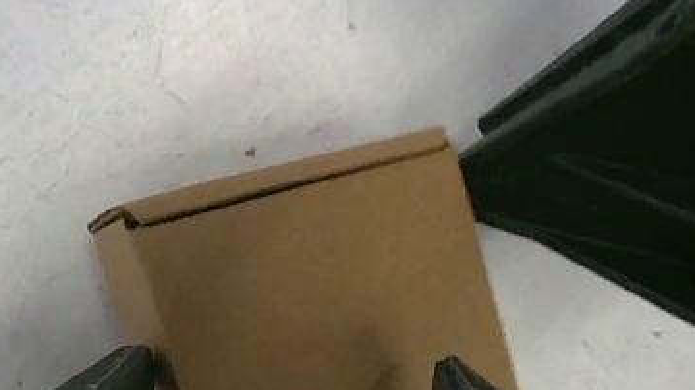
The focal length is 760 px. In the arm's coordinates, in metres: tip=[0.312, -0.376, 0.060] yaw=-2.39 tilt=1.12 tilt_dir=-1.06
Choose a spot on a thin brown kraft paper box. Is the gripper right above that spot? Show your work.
Thin brown kraft paper box: pixel (300, 292)
Going straight down, the gripper lands at: (273, 372)
Gap right in the image ≈ 0.005 m
Gap up in the image ≈ 0.017 m
Image right, in the arm's axes = (cos(yaw), sin(yaw)) = (cos(-2.39), sin(-2.39)) = (-0.731, -0.683)
Image up, in the arm's axes = (-sin(yaw), cos(yaw)) = (0.683, -0.731)
Move = gap right × image right + gap up × image up = 0.005 × (-0.731, -0.683) + 0.017 × (0.683, -0.731) = (0.008, -0.016) m
Target = tip + move = (0.312, -0.376) + (0.008, -0.016) = (0.320, -0.392) m
Distance to move = √(0.008² + (-0.016)²) = 0.018 m
Lined up (within 0.02 m)? 0.018 < 0.02, so yes
